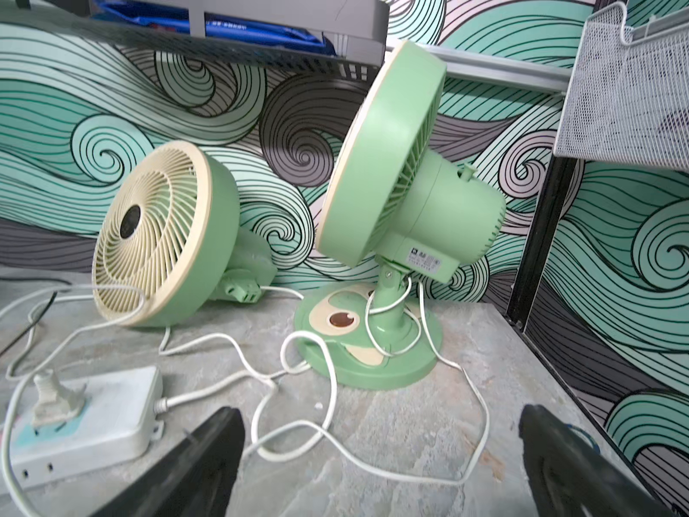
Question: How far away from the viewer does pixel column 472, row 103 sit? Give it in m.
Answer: 0.466

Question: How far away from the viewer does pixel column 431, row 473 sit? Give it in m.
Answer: 0.264

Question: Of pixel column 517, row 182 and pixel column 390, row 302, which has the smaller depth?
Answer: pixel column 390, row 302

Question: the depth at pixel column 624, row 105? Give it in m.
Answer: 0.280

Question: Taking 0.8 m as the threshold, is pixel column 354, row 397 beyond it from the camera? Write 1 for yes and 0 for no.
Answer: 0

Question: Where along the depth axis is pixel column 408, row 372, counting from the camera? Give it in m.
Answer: 0.359

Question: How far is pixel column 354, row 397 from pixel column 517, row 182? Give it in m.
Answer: 0.448

